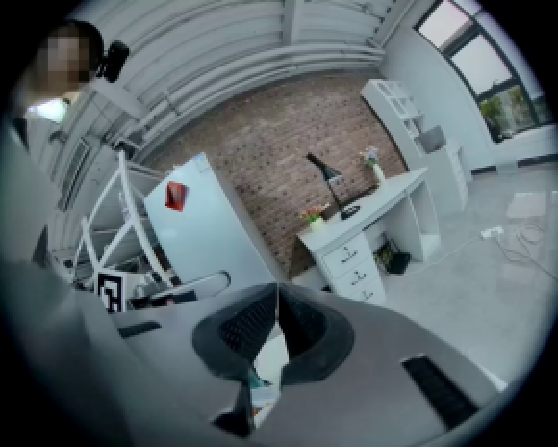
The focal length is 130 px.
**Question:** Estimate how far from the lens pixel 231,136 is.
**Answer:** The camera is 122 centimetres from pixel 231,136.

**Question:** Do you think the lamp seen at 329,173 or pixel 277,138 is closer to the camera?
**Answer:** the lamp seen at 329,173

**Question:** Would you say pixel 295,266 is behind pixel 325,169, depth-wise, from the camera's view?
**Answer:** Yes.

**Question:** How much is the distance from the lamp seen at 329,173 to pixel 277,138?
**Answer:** About 75 centimetres.

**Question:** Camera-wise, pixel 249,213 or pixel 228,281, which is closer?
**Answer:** That's pixel 228,281.

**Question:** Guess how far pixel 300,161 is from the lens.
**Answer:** 127 centimetres or so.

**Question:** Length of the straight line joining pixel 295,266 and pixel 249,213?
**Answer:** Estimated: 69 centimetres.

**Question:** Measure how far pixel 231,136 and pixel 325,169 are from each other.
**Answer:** They're about 106 centimetres apart.

